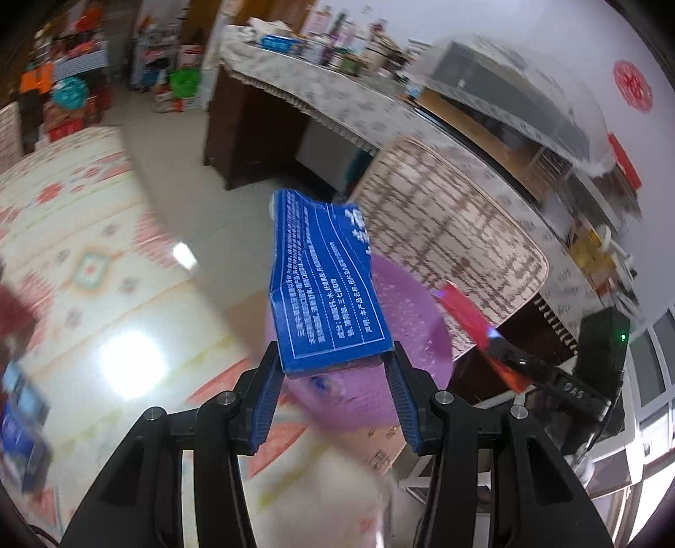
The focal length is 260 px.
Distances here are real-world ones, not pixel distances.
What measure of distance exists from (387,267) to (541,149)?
65.3 centimetres

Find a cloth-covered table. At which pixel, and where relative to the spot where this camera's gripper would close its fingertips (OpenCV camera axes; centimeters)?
(400, 121), offset (19.7, -52.0, 53.3)

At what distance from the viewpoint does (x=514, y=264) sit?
1.317 ft

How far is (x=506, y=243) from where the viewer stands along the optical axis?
15.71 inches

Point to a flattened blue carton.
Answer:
(325, 286)

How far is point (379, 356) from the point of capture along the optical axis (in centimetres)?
10.2

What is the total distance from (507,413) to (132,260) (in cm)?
30.9

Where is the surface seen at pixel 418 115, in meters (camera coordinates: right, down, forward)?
(0.247, -0.499, 0.639)

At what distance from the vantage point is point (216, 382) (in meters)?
0.183

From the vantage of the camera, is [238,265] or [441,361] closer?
[441,361]

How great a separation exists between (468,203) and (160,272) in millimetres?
477

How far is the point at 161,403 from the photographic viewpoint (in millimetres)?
152

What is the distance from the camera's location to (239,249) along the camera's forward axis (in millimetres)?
1213

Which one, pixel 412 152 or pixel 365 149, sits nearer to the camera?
pixel 412 152

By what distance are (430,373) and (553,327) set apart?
68.8 cm

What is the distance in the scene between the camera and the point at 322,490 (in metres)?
0.158

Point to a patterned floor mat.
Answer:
[75, 260]

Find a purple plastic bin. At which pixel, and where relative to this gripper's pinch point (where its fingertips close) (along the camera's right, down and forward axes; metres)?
(413, 333), offset (0.107, 0.038, 0.213)

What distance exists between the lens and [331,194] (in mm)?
1668

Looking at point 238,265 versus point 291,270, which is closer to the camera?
point 291,270

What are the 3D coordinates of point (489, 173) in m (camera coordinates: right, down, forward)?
(0.424, -0.298, 0.583)
